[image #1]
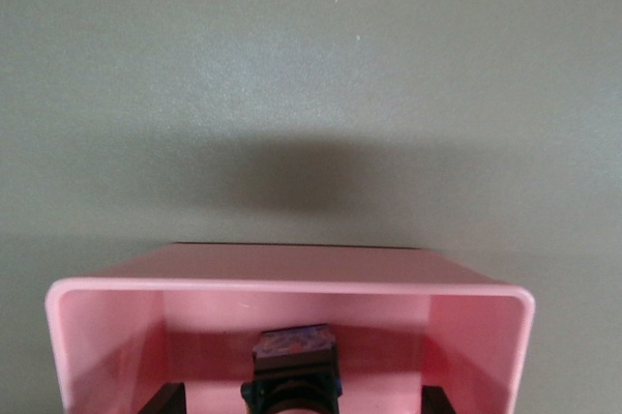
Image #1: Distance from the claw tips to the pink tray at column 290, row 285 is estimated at 6.8 cm.
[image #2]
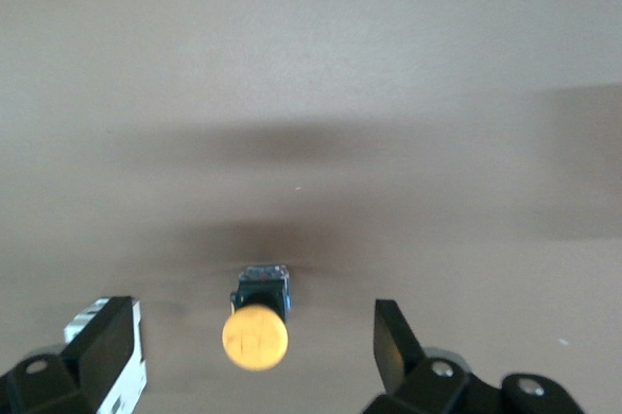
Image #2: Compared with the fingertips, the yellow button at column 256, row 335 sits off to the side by 0.5 cm left.
